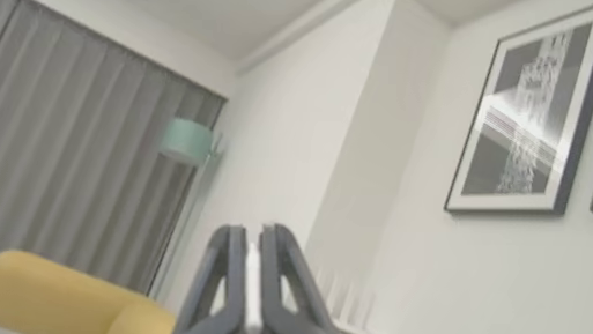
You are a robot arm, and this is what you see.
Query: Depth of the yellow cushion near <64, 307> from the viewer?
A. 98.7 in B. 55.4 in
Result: A.
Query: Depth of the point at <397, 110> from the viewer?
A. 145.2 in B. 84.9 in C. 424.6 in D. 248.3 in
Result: B.
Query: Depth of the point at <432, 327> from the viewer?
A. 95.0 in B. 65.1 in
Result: B.
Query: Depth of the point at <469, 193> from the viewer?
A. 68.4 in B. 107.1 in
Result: A.
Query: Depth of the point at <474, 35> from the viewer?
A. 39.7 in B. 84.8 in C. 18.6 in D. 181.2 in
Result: B.
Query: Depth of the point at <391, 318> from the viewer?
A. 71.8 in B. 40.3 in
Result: A.
